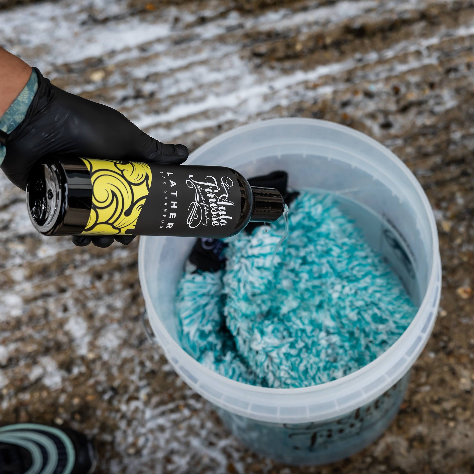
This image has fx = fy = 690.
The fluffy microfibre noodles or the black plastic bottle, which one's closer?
the black plastic bottle
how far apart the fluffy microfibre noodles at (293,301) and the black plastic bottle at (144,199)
roughly 9.8 in
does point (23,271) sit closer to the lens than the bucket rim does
no
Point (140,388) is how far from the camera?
roughly 35.0 in
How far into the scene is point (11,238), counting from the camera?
roughly 36.4 in
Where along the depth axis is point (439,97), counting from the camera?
roughly 37.6 in
